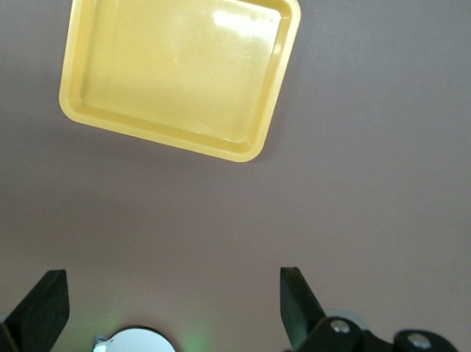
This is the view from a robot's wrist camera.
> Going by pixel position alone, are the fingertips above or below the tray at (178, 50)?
below
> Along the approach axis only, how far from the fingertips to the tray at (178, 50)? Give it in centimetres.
about 42.1 centimetres
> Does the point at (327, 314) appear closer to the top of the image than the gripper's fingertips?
no
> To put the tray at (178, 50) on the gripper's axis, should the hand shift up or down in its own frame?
up
